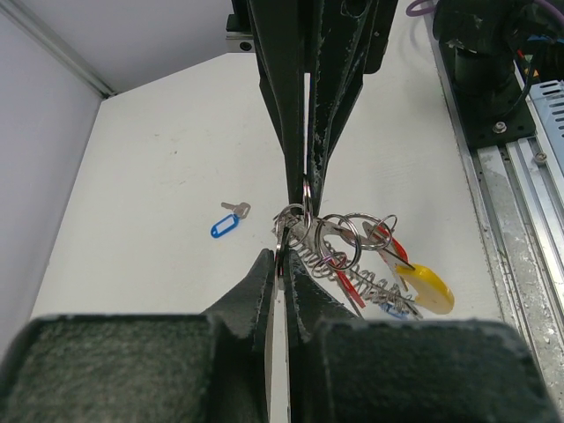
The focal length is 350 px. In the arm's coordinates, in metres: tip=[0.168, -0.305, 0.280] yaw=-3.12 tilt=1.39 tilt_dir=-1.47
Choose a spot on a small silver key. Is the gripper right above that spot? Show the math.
Small silver key: at (241, 211)
Where the gripper would land: (383, 341)
Error right in the picture ≈ -0.175 m
Error up in the picture ≈ 0.188 m
Picture right, in the arm's axes = (cos(yaw), sin(yaw)) = (cos(-3.12), sin(-3.12)) = (-1.000, -0.022)
Picture up, in the arm's axes = (-sin(yaw), cos(yaw)) = (0.022, -1.000)
Move = error right * picture right + error up * picture up = -0.175 * (-1.000, -0.022) + 0.188 * (0.022, -1.000) = (0.179, -0.184) m
Goal = tip + move = (0.168, -0.305) + (0.179, -0.184) = (0.347, -0.489) m
Length of the move = sqrt(0.179^2 + (-0.184)^2) = 0.257 m
Lined up (within 0.02 m)? 0.257 >= 0.02, so no
